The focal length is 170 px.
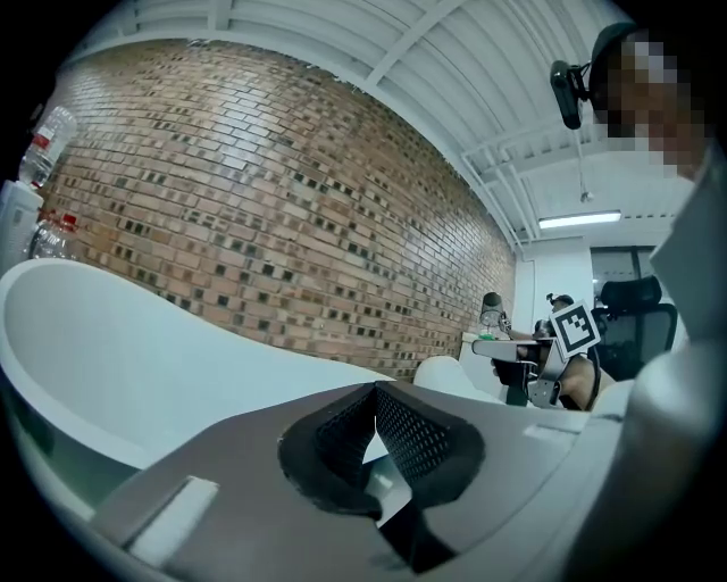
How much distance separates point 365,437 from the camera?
91 mm

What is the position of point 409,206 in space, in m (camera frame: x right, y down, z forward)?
(0.313, -0.629, 1.136)

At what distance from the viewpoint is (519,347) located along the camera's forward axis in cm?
20.2

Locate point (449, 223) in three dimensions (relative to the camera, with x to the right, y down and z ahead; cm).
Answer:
(74.6, -63.1, 138.8)

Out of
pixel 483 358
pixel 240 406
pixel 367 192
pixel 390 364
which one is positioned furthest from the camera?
pixel 483 358

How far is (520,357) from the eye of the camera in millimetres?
199

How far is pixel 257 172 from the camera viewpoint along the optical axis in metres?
0.656

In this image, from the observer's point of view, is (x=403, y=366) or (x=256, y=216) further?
(x=403, y=366)

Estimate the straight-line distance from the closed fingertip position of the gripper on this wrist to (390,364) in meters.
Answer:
1.051

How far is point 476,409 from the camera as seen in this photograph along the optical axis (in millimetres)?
63

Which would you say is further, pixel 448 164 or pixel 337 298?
pixel 448 164

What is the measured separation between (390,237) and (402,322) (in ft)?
1.831

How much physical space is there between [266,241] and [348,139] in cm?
84.8

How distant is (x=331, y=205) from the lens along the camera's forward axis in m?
0.852

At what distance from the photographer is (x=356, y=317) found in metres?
0.941

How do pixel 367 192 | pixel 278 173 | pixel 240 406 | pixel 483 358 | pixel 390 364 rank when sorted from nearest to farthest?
pixel 240 406
pixel 278 173
pixel 367 192
pixel 390 364
pixel 483 358

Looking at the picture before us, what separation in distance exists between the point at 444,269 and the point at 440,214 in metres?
0.481

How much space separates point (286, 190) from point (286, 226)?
0.639 feet

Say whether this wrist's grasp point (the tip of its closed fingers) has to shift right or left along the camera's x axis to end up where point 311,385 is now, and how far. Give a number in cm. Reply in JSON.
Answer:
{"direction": "left", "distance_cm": 26.4}

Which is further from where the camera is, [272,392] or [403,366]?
[403,366]

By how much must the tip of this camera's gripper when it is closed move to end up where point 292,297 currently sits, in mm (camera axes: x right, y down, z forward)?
(-353, -37, 664)

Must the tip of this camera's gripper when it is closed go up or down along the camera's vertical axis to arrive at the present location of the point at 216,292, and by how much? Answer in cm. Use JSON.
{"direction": "up", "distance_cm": 5.9}

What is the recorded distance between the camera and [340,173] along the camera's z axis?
87.1 centimetres

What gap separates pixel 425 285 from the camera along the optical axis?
1.219m

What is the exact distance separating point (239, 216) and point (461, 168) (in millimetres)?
2198

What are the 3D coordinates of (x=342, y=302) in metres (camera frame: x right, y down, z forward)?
(-0.123, 0.048, 0.899)

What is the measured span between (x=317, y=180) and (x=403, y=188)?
0.631 meters
